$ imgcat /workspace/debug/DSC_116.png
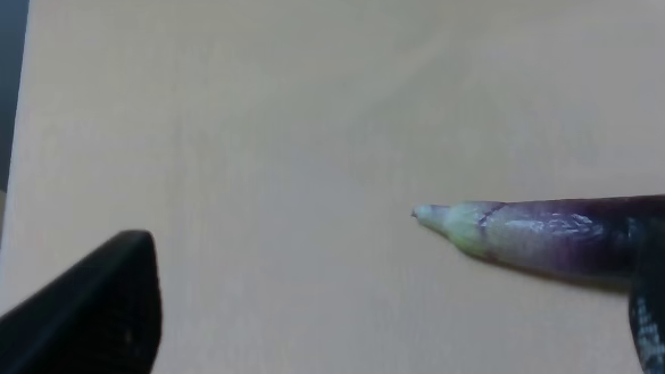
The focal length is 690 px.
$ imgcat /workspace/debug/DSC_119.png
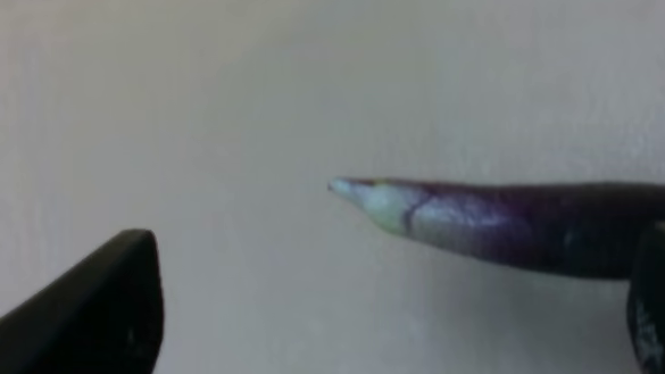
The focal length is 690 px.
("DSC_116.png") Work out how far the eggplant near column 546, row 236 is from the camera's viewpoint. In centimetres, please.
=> 29.6
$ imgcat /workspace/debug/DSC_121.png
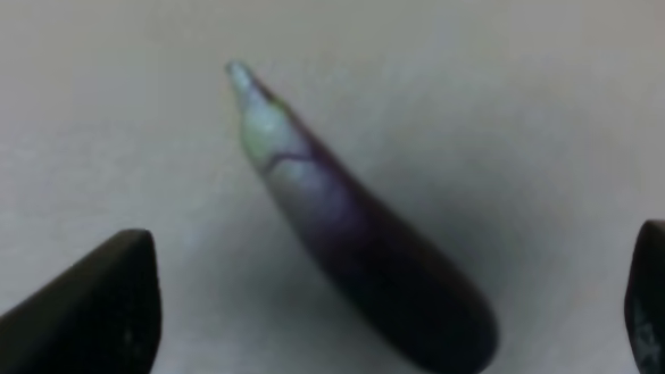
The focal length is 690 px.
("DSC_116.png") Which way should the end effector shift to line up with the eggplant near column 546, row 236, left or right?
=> right
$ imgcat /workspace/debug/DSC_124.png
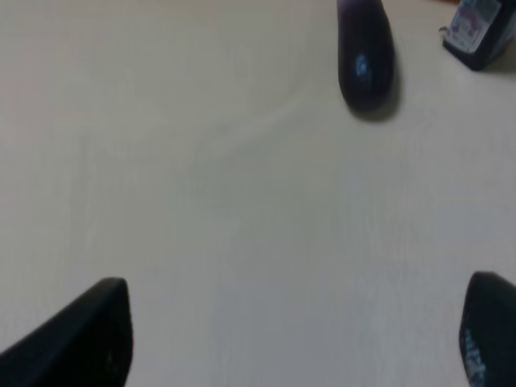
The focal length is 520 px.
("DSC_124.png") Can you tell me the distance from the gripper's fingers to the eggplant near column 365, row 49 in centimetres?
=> 26.1
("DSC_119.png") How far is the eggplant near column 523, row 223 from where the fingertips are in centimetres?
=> 16.2
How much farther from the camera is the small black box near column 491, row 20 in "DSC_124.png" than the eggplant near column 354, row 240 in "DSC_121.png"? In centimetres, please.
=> 9.7
